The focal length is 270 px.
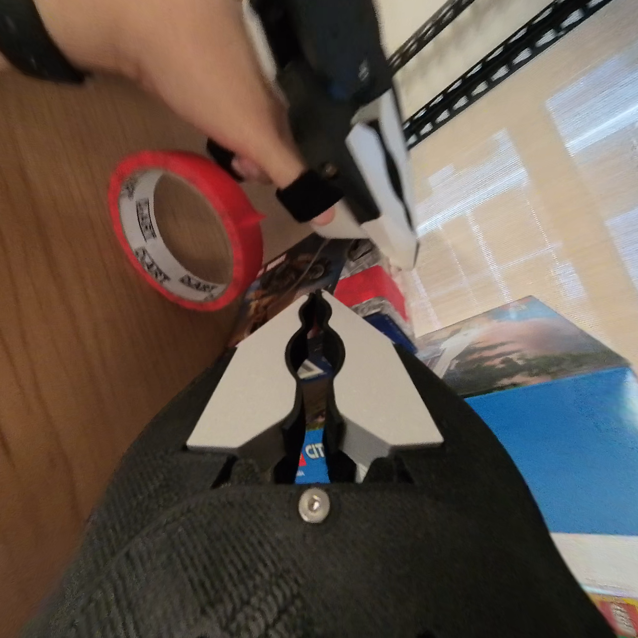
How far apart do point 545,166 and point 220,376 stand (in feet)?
1.880

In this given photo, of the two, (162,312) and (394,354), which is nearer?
(394,354)

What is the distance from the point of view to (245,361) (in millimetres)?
90

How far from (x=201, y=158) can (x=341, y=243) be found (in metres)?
0.100

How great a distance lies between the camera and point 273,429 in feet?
0.223

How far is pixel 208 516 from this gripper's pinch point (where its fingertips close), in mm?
117

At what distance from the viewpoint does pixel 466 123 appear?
465 mm

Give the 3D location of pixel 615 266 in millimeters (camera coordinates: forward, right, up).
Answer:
(396, 439, 77)

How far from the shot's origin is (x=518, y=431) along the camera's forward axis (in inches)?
5.23

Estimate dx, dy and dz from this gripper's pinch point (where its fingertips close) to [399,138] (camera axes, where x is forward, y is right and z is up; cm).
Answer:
(0.5, 4.9, 9.3)

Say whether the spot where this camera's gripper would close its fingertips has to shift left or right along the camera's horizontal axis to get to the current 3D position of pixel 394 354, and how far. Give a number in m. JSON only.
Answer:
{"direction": "right", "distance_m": 0.028}

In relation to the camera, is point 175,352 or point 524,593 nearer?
point 524,593

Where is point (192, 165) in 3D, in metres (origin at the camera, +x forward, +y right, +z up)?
(0.138, -0.065, 0.079)

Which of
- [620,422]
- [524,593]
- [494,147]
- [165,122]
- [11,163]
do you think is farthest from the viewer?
[494,147]

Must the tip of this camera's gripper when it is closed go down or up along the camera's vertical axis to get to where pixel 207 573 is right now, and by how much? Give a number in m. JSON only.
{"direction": "down", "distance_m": 0.053}

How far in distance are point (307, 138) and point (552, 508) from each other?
0.676ft

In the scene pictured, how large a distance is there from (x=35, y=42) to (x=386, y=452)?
0.195 meters

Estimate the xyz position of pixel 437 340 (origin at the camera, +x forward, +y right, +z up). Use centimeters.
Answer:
(30.7, 13.6, -2.4)

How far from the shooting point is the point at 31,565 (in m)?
0.111

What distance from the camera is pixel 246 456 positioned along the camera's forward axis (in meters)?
0.063

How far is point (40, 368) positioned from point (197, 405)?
121 millimetres

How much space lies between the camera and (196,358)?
19.9 centimetres

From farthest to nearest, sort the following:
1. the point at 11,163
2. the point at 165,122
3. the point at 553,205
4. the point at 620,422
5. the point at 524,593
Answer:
the point at 553,205 > the point at 165,122 > the point at 11,163 > the point at 620,422 > the point at 524,593

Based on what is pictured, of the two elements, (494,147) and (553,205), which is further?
(494,147)

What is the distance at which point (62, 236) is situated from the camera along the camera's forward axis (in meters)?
0.160

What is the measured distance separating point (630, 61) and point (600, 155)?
11.3cm

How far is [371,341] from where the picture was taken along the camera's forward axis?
99 mm
